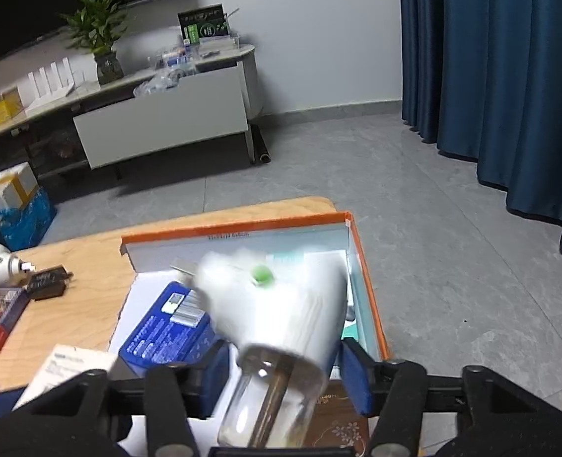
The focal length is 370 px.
Could you check if the spot at pixel (227,172) is closer to the camera than 200 cm?
yes
How far away does the spot at pixel (509,241) sit from the point where this was shot? (in cm) A rough figure will do.
about 92 cm
Give me the range from the camera to the spot at pixel (241,442). (in cm) A rough figure will do.
about 10 cm
Measure how far the spot at pixel (509,241) and the spot at pixel (241,442) are from each other. (in cm) A rough figure will do.
about 106 cm
